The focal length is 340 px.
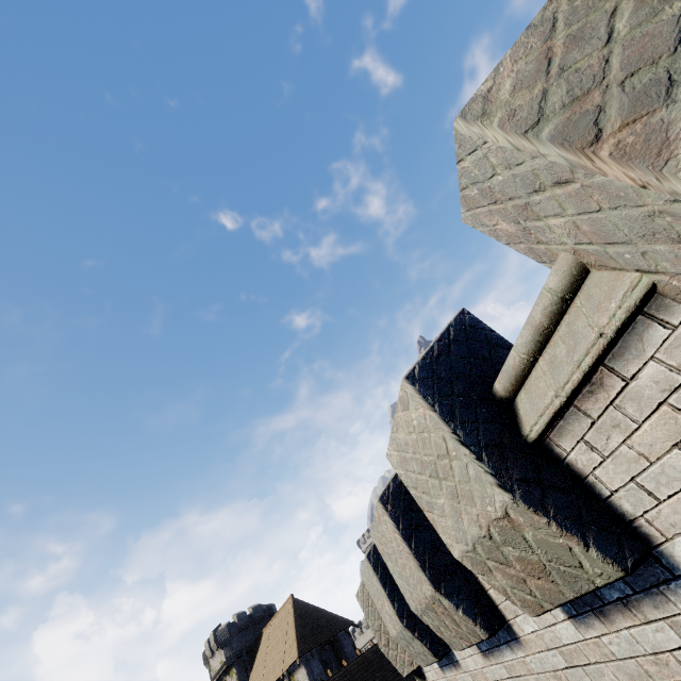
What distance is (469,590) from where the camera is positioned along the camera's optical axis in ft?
12.8

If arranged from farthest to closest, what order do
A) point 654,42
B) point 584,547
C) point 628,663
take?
point 628,663, point 584,547, point 654,42

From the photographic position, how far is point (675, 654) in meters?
2.10

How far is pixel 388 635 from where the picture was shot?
779 centimetres

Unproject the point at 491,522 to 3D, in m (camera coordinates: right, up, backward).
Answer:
(1.09, -1.33, -2.47)

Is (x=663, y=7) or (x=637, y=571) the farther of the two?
(x=637, y=571)

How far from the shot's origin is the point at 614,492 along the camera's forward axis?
2.10m

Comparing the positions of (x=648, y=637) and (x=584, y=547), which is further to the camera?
(x=648, y=637)

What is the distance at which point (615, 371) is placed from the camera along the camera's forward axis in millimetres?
1868

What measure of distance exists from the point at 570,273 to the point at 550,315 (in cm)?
29

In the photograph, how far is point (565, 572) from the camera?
2229mm

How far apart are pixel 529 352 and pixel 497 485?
3.04ft

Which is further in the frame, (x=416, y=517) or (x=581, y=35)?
(x=416, y=517)

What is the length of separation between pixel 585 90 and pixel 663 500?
2.09 m

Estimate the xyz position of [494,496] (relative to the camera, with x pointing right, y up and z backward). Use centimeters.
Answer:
(105, -106, -232)

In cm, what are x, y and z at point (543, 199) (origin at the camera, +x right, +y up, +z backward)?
(96, 66, -161)

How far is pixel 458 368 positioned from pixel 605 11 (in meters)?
2.29

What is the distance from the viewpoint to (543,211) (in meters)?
1.70

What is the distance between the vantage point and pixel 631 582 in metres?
2.20

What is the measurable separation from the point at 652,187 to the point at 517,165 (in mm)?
565

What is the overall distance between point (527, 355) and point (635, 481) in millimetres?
910

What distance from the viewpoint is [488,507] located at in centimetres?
241

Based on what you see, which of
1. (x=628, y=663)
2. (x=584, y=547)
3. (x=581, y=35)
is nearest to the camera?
(x=581, y=35)
